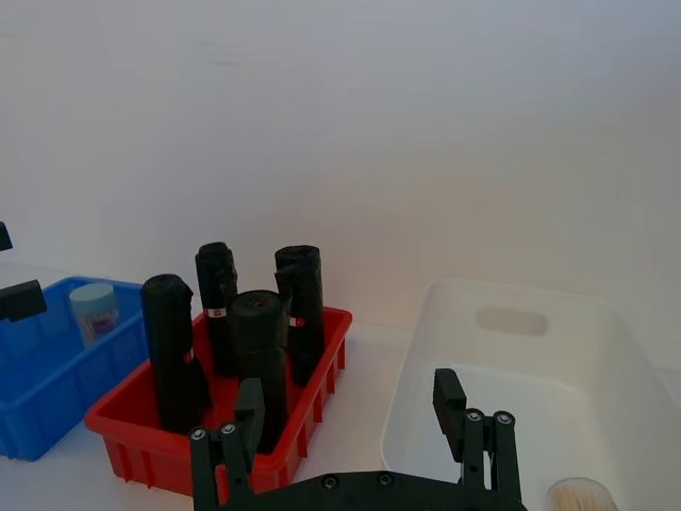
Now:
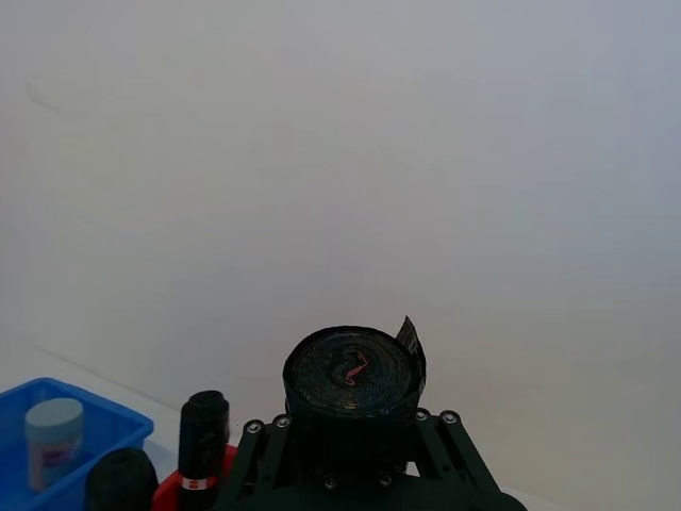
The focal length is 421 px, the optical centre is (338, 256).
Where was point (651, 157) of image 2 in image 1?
out of view
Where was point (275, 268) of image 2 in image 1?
[247, 151]
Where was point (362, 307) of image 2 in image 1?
[326, 168]
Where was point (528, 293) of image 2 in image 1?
[455, 128]
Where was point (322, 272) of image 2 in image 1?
[288, 145]
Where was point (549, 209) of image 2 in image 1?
[463, 52]
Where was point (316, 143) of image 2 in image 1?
[262, 28]
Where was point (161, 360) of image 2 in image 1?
[165, 254]
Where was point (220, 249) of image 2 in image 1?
[196, 143]
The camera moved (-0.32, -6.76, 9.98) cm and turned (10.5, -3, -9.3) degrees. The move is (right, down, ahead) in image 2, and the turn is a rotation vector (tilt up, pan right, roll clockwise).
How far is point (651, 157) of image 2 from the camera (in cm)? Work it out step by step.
In image 1: out of view, so can't triangulate
Depth by eye: about 34.3 cm
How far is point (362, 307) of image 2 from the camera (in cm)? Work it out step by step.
In image 1: (326, 168)
Lens distortion: small
With the camera's turn undone = (326, 168) rotated by (-10.5, 3, 9.3) degrees = (356, 247)
Shift in y = 247 - 307 = -60 px
Pixels from centre = 247 - 256 = -9 px
Depth = (focal length * move down - pixels from centre * move ahead) / shift = (421 * (-6.76) - (-9) * 9.98) / (-60) = (-2845.96 - (-89.82)) / (-60) = -2756.14 / (-60) = 45.9 cm
